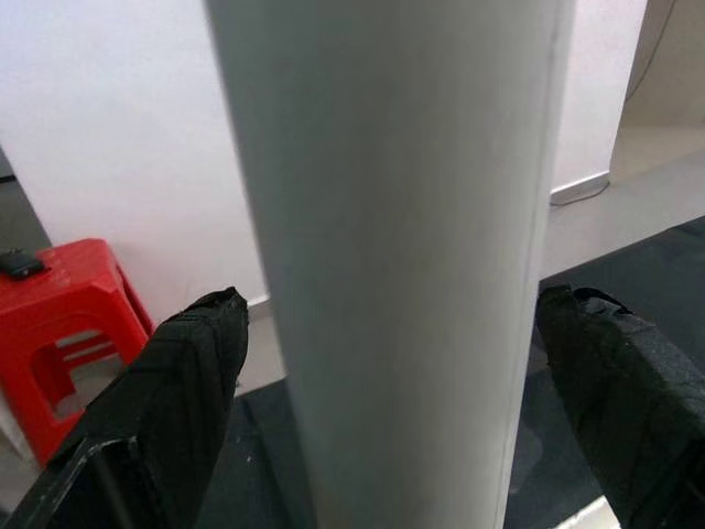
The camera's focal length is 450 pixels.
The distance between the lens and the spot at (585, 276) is 37.9 centimetres.
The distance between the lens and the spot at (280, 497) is 22.8 centimetres.
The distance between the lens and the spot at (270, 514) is 22.1 centimetres.
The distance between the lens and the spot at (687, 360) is 7.0 centimetres.
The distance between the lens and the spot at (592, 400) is 7.9 centimetres.
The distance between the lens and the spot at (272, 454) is 25.1 centimetres.
